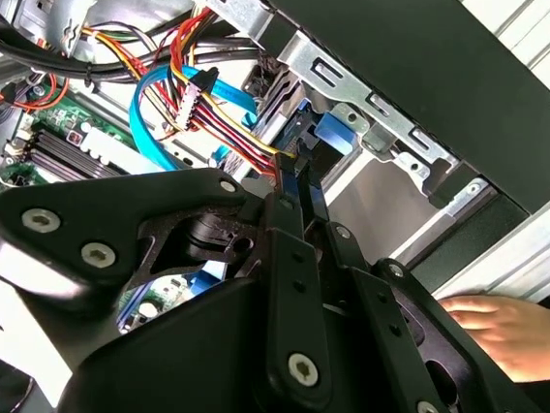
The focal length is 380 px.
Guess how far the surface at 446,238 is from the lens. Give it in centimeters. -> Roughly 17.1 centimeters from the viewpoint.
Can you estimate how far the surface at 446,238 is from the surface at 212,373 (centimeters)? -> ~13.8 centimeters
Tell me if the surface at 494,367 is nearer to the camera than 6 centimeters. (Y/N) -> N
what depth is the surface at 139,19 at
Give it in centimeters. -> 28.5 centimeters from the camera.
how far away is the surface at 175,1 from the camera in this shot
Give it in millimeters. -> It's 280 millimeters away.
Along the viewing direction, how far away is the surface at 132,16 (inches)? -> Its depth is about 11.2 inches.
